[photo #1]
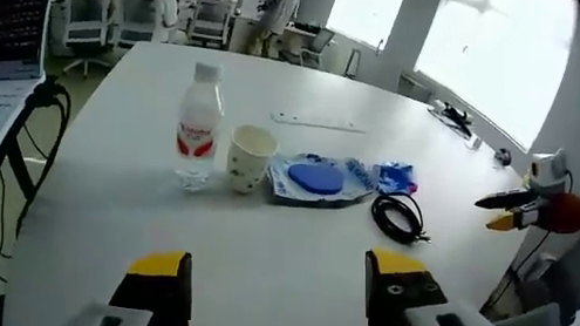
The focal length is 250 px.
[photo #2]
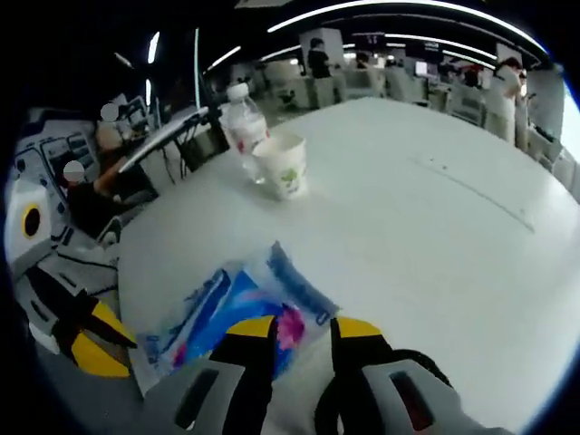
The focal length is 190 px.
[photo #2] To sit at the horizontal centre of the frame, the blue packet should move right.
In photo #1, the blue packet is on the right.
